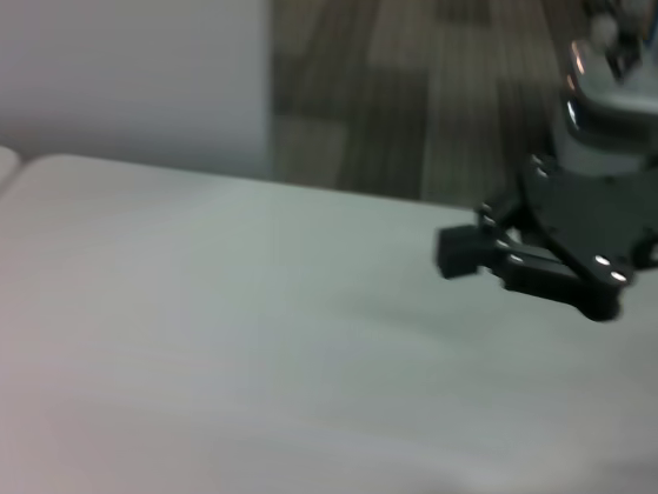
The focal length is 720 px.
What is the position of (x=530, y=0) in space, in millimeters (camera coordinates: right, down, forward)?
(853, -1047, 3068)

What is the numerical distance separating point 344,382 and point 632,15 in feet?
5.044

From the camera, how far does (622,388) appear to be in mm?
439

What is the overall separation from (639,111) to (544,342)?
154.3 cm

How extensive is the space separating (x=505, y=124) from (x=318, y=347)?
6.291ft

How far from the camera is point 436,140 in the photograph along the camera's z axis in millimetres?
2135

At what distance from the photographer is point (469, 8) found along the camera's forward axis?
9.731 feet

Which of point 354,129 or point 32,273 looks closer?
point 32,273

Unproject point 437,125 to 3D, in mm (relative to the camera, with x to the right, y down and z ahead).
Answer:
(333, -375, 2206)

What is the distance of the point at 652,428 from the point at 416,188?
153.3cm

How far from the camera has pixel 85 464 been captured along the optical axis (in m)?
0.380

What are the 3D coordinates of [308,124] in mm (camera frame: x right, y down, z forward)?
(-60, -372, 2167)

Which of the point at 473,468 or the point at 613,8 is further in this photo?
the point at 613,8

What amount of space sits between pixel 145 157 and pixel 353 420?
346 millimetres

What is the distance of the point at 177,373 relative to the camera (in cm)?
43.2

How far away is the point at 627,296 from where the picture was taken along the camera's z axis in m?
0.505

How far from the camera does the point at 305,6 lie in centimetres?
289.9

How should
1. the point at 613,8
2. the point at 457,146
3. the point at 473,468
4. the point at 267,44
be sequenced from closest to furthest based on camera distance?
1. the point at 473,468
2. the point at 267,44
3. the point at 613,8
4. the point at 457,146

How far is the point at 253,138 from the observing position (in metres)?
0.625

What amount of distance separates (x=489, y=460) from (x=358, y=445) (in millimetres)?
72

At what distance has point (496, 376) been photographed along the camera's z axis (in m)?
0.441

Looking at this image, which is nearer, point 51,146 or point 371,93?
point 51,146

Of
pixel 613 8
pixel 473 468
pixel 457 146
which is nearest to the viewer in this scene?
pixel 473 468
